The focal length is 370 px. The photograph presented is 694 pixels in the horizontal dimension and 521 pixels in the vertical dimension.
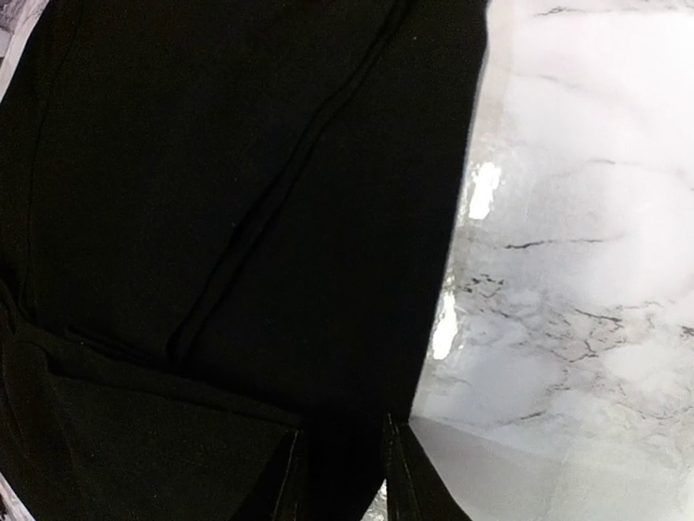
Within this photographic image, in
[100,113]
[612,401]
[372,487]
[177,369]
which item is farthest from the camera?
[100,113]

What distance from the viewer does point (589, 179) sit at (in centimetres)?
7.8

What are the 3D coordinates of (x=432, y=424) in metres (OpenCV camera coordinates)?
(0.026, 0.046, 0.093)

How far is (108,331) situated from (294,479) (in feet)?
0.359

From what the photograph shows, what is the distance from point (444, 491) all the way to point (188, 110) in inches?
5.62

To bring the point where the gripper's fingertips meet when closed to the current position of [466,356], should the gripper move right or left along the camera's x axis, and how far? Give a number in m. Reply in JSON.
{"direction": "right", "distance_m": 0.032}

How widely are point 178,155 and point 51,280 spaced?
0.109 metres

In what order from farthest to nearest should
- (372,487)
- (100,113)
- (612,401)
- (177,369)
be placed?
(100,113) > (177,369) > (372,487) > (612,401)

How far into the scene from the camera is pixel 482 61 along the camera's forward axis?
8.7 cm

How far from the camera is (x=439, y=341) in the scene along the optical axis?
9.3 centimetres

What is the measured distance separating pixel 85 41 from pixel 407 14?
19.4 centimetres

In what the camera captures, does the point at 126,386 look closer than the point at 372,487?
No

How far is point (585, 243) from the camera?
7.9 centimetres

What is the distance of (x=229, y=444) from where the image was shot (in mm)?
112

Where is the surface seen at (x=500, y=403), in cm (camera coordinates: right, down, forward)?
(4.2, 3.8, 8.6)

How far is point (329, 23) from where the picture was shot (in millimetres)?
103

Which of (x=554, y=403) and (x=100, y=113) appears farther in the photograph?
(x=100, y=113)

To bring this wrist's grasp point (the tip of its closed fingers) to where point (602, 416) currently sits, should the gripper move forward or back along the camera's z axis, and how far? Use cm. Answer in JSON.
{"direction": "back", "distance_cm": 1.9}

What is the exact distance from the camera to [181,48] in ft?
0.431

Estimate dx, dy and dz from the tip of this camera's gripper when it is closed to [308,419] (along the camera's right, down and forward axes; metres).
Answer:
(-0.010, -0.004, 0.011)

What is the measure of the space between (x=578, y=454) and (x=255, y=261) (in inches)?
4.33

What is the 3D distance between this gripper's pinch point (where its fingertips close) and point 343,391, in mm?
16

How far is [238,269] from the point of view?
0.374 feet

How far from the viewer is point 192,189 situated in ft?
0.397

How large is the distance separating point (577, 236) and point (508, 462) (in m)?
0.063

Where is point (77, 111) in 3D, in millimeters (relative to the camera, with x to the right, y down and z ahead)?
(-142, -79, 158)

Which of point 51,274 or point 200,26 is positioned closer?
point 200,26
